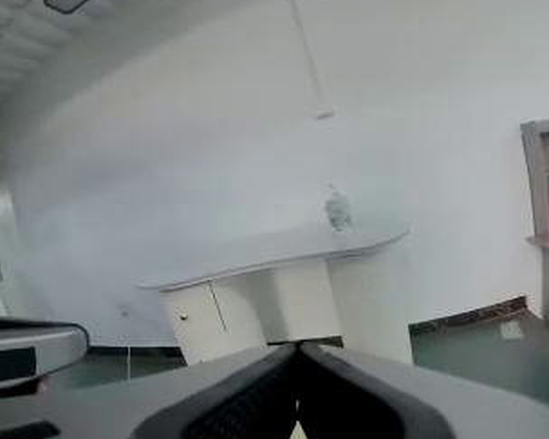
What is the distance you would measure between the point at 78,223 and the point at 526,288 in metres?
2.996

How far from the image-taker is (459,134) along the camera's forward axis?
1133 millimetres

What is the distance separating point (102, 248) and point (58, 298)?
0.889 meters

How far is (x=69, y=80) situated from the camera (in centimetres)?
171.3

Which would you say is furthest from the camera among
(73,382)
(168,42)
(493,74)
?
(73,382)

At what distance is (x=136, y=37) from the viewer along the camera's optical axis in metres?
1.503

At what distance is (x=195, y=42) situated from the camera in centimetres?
140.1

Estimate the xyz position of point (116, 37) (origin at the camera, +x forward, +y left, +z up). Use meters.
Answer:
(1.546, 1.122, 1.237)

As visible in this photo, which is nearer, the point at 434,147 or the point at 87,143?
the point at 434,147

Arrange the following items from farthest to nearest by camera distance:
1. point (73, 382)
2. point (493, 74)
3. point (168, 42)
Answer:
1. point (73, 382)
2. point (168, 42)
3. point (493, 74)

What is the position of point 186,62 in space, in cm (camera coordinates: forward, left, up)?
(143.6, 52.9, 91.2)

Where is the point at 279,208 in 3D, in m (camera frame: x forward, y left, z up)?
(1.437, -0.023, 0.057)

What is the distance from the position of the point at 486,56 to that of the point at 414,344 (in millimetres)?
1568

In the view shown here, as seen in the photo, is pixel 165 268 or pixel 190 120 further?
pixel 165 268

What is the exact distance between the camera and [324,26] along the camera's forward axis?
1208 mm

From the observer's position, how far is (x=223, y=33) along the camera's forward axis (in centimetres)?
135.2

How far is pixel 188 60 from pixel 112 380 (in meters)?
2.141

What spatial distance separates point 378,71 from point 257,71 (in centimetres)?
63.2

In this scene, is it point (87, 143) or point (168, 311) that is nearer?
point (168, 311)

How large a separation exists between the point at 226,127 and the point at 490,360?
1752 millimetres

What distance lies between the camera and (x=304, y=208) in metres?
1.402

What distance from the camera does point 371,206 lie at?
51.63 inches

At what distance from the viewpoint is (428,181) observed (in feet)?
3.985
